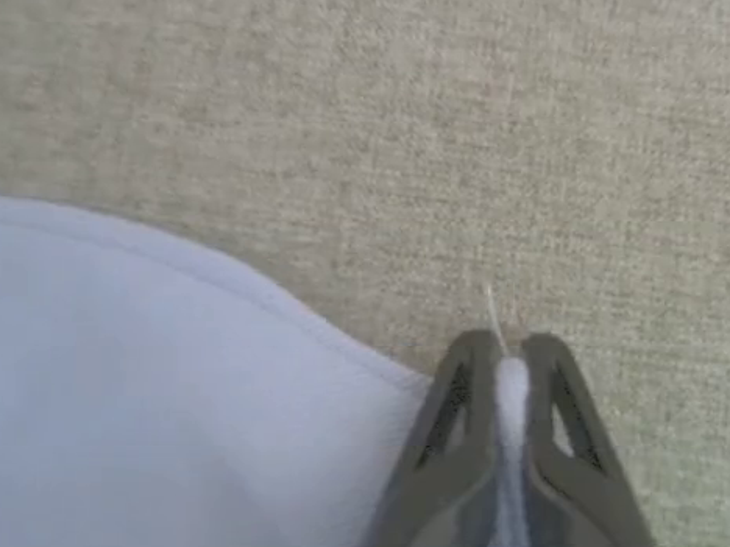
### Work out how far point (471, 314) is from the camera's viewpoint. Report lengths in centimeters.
The depth is 11.0 centimeters.

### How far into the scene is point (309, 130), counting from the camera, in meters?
About 0.120 meters.

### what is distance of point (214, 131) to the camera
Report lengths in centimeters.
The depth is 12.2 centimeters.

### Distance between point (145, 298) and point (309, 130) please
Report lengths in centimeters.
My estimate is 3.4 centimeters.

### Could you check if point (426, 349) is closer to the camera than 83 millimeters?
no

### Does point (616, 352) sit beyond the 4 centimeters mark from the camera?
yes

